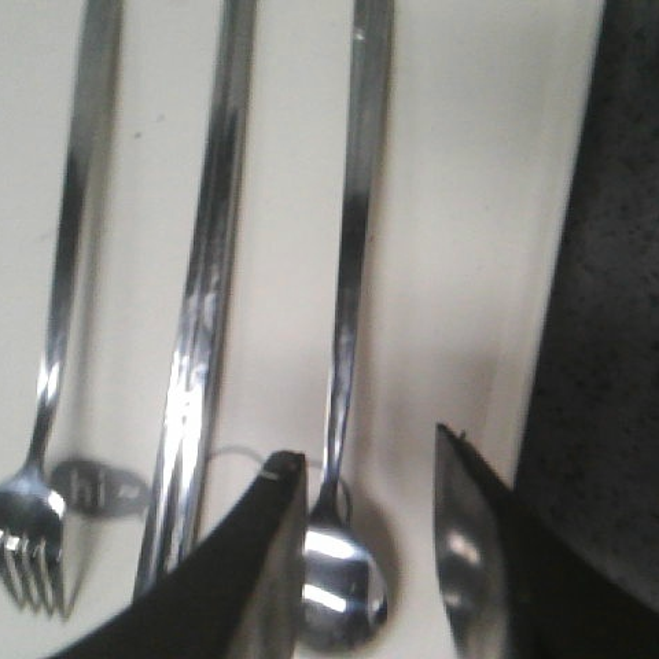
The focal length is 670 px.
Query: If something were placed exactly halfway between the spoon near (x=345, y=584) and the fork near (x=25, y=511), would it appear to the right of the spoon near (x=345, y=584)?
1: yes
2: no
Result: 2
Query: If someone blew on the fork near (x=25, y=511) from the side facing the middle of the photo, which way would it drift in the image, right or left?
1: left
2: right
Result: 1
